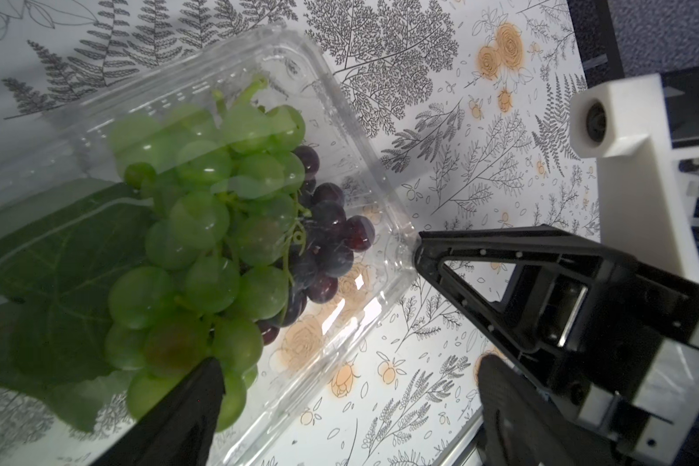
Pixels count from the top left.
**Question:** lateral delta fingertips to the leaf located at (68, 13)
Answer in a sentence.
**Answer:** Lining my fingers up with the leaf located at (68, 13) takes a sideways move of 132 millimetres to the left.

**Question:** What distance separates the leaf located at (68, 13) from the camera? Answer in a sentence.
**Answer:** The camera sees the leaf located at (68, 13) at a depth of 141 millimetres.

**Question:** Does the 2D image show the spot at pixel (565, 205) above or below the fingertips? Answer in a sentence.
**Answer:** The spot at pixel (565, 205) appears above the fingertips in the 2D image.

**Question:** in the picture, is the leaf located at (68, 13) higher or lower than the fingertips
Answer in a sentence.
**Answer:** The leaf located at (68, 13) is higher in the picture.

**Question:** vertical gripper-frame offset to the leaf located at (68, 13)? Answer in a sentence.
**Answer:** From the hand camera's perspective, the leaf located at (68, 13) is offset from the gripper centerline by 99 millimetres up.

